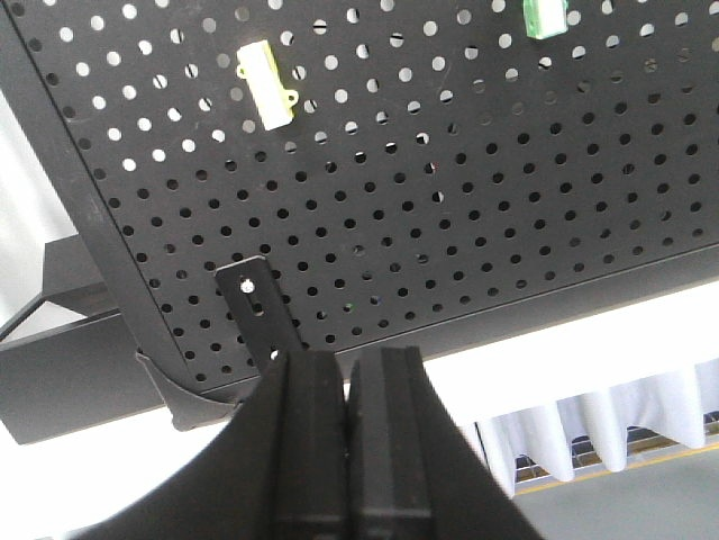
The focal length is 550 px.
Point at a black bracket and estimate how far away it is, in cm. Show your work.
Pixel: (251, 291)
Edges: (236, 322), (282, 300)
Apparent size = √((282 - 236)² + (322 - 300)²) = 51 px
Actual size ≈ 2.8 cm
Depth = focal length · actual size / apparent size = 550 · 2.8 / 51 = 30.2 cm
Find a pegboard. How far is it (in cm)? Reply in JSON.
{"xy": [465, 168], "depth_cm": 27.5}
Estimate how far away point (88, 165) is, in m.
0.27
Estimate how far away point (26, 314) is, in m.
0.40
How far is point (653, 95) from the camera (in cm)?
26.6
